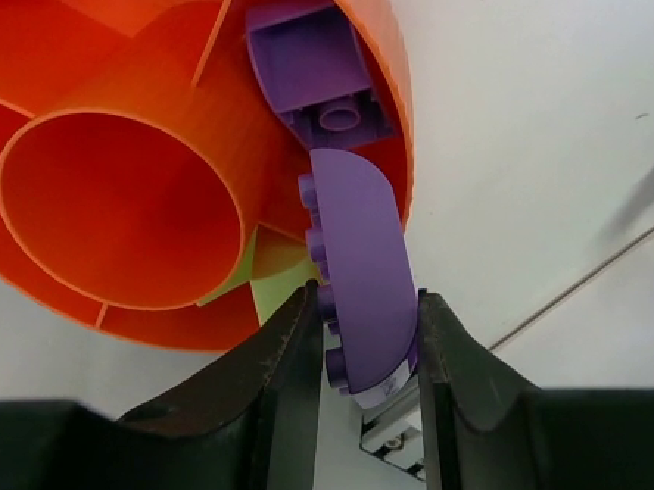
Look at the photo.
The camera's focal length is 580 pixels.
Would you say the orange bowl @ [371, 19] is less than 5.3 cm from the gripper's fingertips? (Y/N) N
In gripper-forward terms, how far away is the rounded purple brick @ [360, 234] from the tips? 0.008 m forward.
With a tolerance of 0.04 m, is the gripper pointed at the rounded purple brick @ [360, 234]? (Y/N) Y
